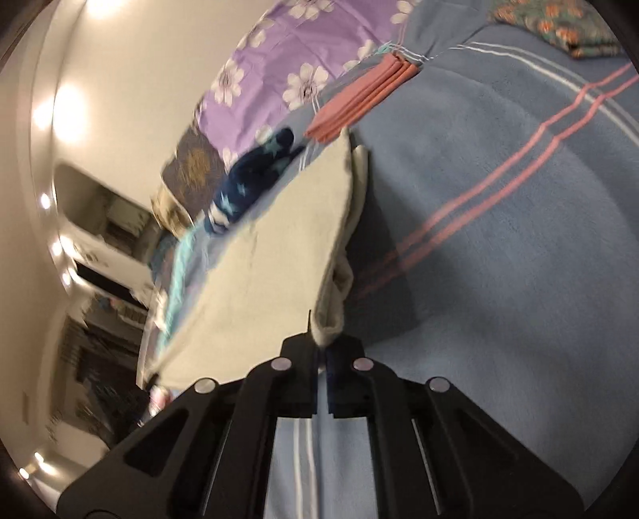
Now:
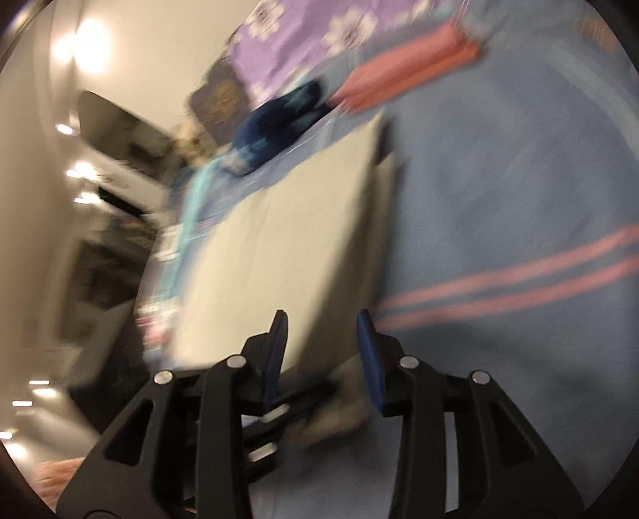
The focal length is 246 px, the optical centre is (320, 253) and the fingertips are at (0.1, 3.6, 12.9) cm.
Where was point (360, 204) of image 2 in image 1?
[345, 191]
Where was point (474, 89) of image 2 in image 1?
[416, 91]
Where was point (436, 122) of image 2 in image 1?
[391, 122]
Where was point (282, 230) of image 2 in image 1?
[278, 244]
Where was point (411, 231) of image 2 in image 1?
[390, 197]
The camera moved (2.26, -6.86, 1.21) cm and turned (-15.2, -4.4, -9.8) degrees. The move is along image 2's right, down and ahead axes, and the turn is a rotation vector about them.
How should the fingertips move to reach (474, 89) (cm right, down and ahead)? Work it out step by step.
Same point in image 1: (416, 91)
Lens distortion: large, but it has little effect on this depth
Corrected for the turn = (416, 91) rotated by (15.2, 4.4, 9.8) degrees = (508, -7)
Shift in y = -7 - 89 = -96 px
Pixels from centre = -7 - 253 = -260 px
Depth = (focal length * move down - pixels from centre * move ahead) / shift = (246 * (-6.86) - (-260) * 1.21) / (-96) = (-1687.56 - (-314.6)) / (-96) = -1372.96 / (-96) = 14.3 cm
Right of the camera: about 13.2 cm
Down from the camera: about -14.0 cm
Offset = (right, down, depth) - fingertips = (13.2, -14.0, 14.3) - (0.1, 3.6, 12.9) = (13.1, -17.6, 1.4) cm
Would closing now pinch that exact spot? no
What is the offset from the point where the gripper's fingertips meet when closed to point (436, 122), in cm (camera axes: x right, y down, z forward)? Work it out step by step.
Same point in image 1: (391, 122)
Lens distortion: large, but it has little effect on this depth
Corrected for the turn = (391, 122) rotated by (15.2, 4.4, 9.8) degrees = (462, 36)
Shift in y = 36 - 122 = -86 px
Pixels from centre = 36 - 253 = -217 px
Depth = (focal length * move down - pixels from centre * move ahead) / shift = (246 * (-6.86) - (-217) * 1.21) / (-86) = (-1687.56 - (-262.57)) / (-86) = -1424.99 / (-86) = 16.6 cm
Right of the camera: about 9.6 cm
Down from the camera: about -10.9 cm
Offset = (right, down, depth) - fingertips = (9.6, -10.9, 16.6) - (0.1, 3.6, 12.9) = (9.5, -14.5, 3.7) cm
Would closing now pinch that exact spot? no
